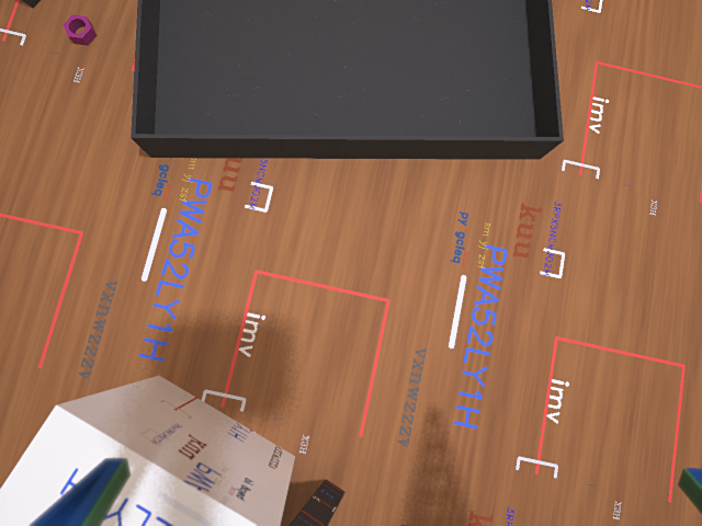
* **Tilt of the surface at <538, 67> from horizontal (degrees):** 90 degrees
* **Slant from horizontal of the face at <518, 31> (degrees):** 0 degrees
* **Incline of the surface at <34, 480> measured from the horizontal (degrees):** 0 degrees
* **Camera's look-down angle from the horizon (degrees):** 81 degrees
